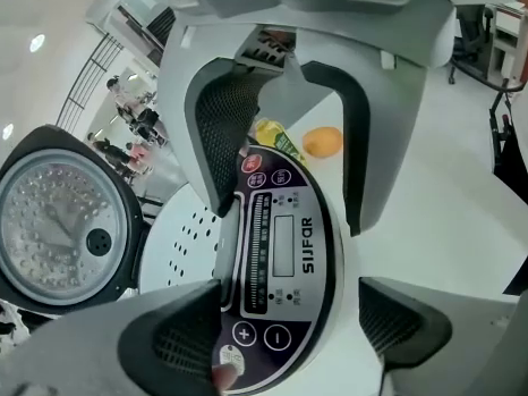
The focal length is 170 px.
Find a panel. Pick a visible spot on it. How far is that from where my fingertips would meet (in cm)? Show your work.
Where the fingertips would meet: pixel (298, 275), depth ≈ 11.0 cm
Panel: pixel (279, 252), depth ≈ 10.4 cm
Ahead = object depth - fingertip depth = 10.4 - 11.0 = -0.6 cm
Right of the fingertips ≈ -1.3 cm
Down from the fingertips ≈ -1.9 cm
Total distance = sqrt(ahead^2 + right^2 + down^2) = sqrt((-0.6)^2 + (-1.3)^2 + (-1.9)^2) = 2.4 cm
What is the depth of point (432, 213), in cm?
23.4
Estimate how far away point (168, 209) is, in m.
0.270
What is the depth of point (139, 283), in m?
0.214
